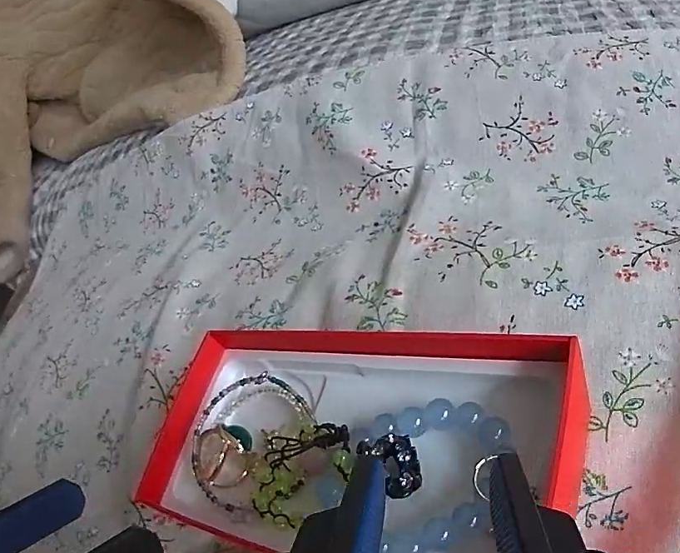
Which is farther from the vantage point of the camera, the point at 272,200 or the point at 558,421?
the point at 272,200

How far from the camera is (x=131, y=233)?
54.6cm

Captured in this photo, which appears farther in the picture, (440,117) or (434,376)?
(440,117)

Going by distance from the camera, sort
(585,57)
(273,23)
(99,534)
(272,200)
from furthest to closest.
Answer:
(273,23)
(272,200)
(585,57)
(99,534)

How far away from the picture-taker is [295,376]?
23.5 centimetres

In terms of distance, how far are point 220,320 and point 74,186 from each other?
1.575ft

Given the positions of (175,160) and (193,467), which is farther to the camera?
(175,160)

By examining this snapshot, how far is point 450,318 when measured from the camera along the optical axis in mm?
252

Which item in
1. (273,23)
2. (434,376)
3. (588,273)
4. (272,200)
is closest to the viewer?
(434,376)

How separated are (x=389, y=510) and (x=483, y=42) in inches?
14.83

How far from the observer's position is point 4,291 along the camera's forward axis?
0.79m

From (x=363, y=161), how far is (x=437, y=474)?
0.886 feet

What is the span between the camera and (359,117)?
408 mm

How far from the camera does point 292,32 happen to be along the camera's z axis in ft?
2.19

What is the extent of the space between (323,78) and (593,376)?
350mm

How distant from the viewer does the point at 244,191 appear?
46.8 cm

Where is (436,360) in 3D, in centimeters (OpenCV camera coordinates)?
(3.7, 3.2, 19.3)

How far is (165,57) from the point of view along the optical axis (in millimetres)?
706

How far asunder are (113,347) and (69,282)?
215mm

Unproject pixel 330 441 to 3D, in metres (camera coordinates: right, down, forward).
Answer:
(-0.005, 0.062, 0.189)

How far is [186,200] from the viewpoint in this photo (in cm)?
51.3

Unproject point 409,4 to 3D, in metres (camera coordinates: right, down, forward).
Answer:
(0.069, -0.335, 0.565)

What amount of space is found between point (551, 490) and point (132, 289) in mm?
401
